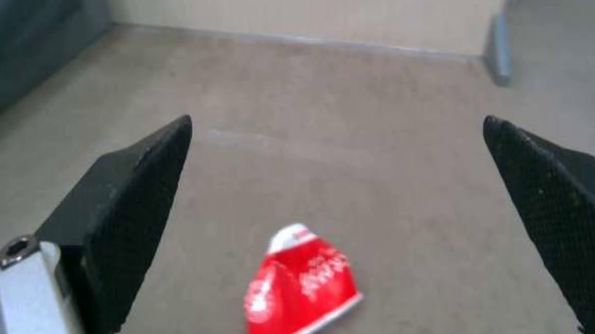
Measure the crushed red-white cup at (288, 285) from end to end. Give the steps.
Actual span ~ 15.1 cm
Edges: (245, 312), (342, 253)
Span in the image = sqrt((342 - 245)**2 + (312 - 253)**2) = 114 px
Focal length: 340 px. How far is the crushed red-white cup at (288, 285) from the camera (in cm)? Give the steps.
Depth = focal length * actual span / span in the image = 340 * 15.1 / 114 = 45.0 cm
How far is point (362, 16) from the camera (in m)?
1.063
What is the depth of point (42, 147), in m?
0.705
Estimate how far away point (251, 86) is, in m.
0.893
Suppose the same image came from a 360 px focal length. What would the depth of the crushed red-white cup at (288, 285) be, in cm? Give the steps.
Depth = focal length * actual span / span in the image = 360 * 15.1 / 114 = 47.7 cm
